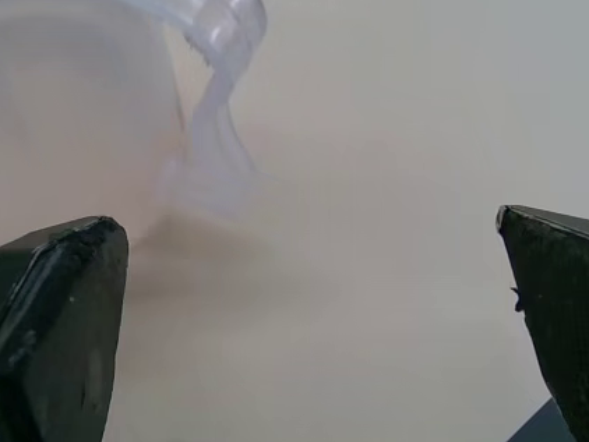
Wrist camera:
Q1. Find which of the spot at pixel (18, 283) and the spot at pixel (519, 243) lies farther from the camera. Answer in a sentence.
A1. I think the spot at pixel (519, 243).

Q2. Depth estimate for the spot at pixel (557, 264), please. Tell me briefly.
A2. Roughly 0.082 meters from the viewpoint.

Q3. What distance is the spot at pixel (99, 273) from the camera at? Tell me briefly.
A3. Roughly 0.081 meters.

